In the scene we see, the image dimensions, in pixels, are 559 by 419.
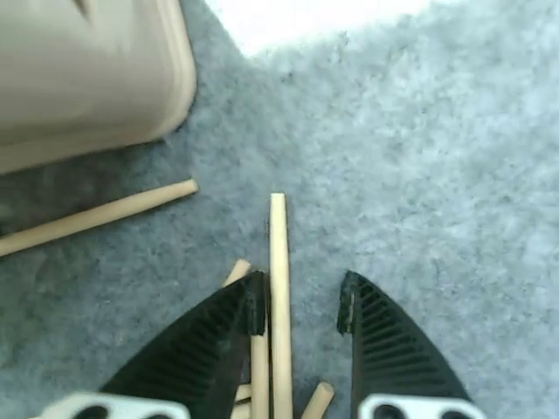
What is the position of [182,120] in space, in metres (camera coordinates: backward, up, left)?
(-0.116, 0.026, 0.032)

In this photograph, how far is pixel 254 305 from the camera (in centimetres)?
11.1

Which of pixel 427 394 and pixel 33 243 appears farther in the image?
pixel 33 243

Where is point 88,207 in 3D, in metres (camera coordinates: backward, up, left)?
(-0.127, 0.001, 0.065)

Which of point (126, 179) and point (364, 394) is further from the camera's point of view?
point (126, 179)

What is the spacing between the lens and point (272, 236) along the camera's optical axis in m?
0.118

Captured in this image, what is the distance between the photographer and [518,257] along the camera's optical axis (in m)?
0.113

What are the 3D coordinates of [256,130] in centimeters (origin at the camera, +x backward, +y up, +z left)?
(-11.6, 2.3, 1.0)

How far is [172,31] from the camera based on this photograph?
0.107 meters

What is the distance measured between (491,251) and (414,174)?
3.2 centimetres

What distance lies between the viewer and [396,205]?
0.375ft

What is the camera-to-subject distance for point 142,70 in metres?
0.091

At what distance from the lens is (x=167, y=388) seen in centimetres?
7.9

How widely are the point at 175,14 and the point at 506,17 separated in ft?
0.288

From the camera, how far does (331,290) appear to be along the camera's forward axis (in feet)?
0.399

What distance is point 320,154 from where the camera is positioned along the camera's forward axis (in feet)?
0.376

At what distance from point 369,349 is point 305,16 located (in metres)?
0.088

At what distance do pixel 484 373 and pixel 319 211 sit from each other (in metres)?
0.071

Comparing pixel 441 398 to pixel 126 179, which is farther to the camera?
pixel 126 179

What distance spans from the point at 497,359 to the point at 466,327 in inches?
0.54

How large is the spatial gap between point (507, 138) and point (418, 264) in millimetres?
42
